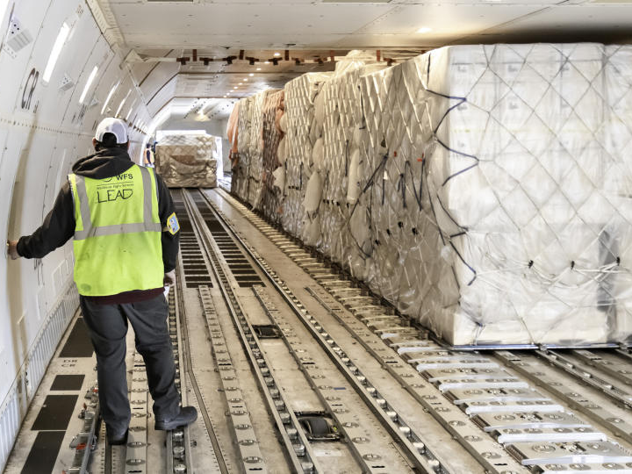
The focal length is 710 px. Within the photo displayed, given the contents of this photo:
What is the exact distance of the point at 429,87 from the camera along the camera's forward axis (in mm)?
5837

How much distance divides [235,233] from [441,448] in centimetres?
917

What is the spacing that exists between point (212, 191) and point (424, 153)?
17.2 m

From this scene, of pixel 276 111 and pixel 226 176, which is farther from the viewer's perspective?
pixel 226 176

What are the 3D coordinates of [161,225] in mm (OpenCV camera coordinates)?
(-886, -68, 4028)

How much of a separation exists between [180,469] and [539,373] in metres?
2.88

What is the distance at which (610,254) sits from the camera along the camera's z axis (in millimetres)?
5753

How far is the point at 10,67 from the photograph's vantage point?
3.33 meters

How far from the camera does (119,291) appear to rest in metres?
3.81

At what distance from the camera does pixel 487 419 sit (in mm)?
4467

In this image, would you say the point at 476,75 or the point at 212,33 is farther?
the point at 212,33

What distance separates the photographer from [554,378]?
5.26 meters

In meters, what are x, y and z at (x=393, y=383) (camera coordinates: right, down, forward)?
(0.56, 1.06, 5.18)

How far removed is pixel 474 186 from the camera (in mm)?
5586

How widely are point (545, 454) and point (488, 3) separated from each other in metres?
3.44

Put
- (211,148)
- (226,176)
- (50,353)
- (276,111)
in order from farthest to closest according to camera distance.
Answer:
(226,176) → (211,148) → (276,111) → (50,353)

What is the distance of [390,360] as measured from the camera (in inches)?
222

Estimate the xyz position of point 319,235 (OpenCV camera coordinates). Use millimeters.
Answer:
(42, -19, 10123)

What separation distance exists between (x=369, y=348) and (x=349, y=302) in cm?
162

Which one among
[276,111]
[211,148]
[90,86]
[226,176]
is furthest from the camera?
[226,176]

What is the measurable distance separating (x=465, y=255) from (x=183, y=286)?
394cm

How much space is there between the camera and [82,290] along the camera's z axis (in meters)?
3.83

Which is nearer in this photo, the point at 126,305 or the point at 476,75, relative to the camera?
the point at 126,305
